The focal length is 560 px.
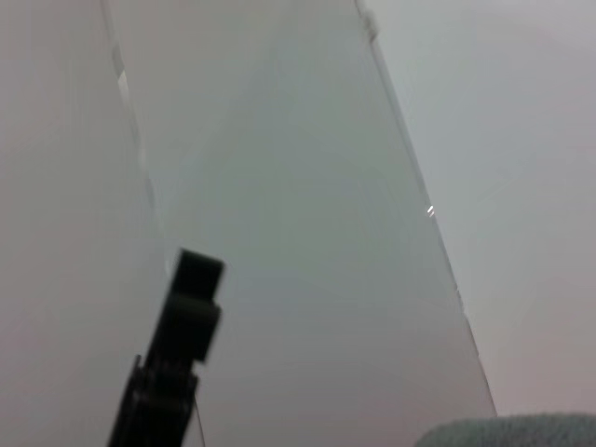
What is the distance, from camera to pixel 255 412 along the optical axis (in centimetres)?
67.0

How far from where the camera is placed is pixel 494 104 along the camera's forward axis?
65.8 cm

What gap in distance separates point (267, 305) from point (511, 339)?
0.992ft

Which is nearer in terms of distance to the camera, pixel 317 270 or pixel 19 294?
pixel 19 294

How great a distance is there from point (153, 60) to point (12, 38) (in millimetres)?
184

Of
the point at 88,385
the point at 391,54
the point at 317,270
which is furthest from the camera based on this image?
the point at 391,54

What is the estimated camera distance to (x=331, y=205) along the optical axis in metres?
0.786

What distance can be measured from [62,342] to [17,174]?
0.707 feet

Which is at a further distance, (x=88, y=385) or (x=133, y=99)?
(x=133, y=99)

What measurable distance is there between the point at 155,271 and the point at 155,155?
0.159m

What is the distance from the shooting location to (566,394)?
2.036 ft

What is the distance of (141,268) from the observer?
691 millimetres

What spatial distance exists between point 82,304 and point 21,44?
0.373m

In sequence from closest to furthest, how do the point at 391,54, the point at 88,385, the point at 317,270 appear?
the point at 88,385
the point at 317,270
the point at 391,54

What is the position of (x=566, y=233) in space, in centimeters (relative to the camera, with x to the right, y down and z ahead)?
(26.9, 0.8, 58.4)

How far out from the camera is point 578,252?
571 mm

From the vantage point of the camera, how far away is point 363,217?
79.2cm

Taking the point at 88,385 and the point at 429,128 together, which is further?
the point at 429,128

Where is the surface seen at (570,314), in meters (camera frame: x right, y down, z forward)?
(0.279, 0.093, 0.597)

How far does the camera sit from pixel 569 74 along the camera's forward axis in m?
0.543

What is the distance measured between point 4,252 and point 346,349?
425 millimetres

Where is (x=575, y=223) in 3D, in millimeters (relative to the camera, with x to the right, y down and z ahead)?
(271, -2, 570)

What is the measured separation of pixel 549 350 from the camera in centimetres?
63.4
